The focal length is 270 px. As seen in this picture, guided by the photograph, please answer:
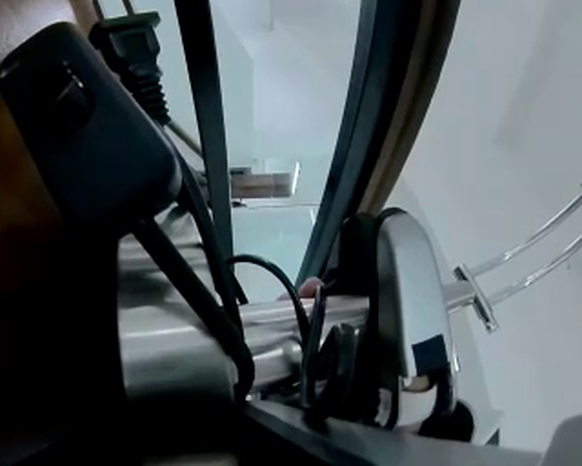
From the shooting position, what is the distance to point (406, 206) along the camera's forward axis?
2353mm

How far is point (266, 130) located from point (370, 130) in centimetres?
321.9

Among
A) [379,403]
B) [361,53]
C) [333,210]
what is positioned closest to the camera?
[379,403]

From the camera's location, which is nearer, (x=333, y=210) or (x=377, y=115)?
(x=377, y=115)

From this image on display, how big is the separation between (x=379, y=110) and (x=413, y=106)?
0.124ft

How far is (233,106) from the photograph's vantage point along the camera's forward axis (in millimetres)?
1791

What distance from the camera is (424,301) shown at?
12.8 centimetres

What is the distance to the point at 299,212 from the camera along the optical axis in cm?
461.3

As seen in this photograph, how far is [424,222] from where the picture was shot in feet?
7.000

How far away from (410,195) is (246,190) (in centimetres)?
130.4

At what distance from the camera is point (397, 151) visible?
35.6cm

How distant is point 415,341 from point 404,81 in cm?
26.9

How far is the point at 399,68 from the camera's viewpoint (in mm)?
280

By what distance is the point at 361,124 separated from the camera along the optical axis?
336mm

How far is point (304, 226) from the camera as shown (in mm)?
4494

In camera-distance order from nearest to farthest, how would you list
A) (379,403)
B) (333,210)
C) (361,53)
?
(379,403) < (361,53) < (333,210)

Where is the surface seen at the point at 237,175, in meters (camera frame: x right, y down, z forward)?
(-0.410, -0.466, 2.190)

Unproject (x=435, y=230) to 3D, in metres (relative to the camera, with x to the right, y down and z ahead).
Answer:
(1.045, -0.036, 2.052)

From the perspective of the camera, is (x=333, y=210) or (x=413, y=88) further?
(x=333, y=210)

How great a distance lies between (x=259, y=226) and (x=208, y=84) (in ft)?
13.586

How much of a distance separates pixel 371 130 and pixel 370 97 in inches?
1.58

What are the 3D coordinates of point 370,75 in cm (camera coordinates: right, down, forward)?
(9.1, -16.4, 29.1)
